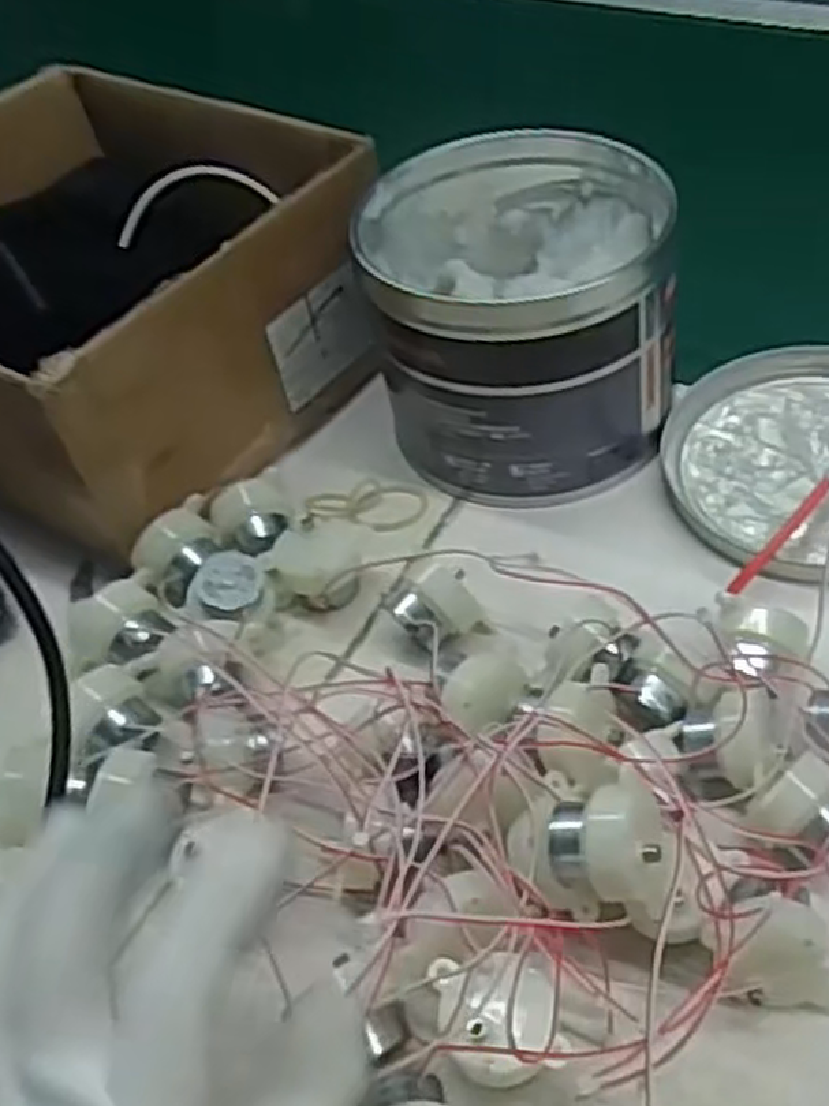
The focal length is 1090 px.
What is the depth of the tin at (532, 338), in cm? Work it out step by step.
Endpoints: (515, 128), (515, 505)
Actual size: about 16.2 cm
Size in pixels = 505 - 128 = 377 px
Distance = focal length * actual size / size in pixels = 1090 * 16.2 / 377 = 46.8 cm
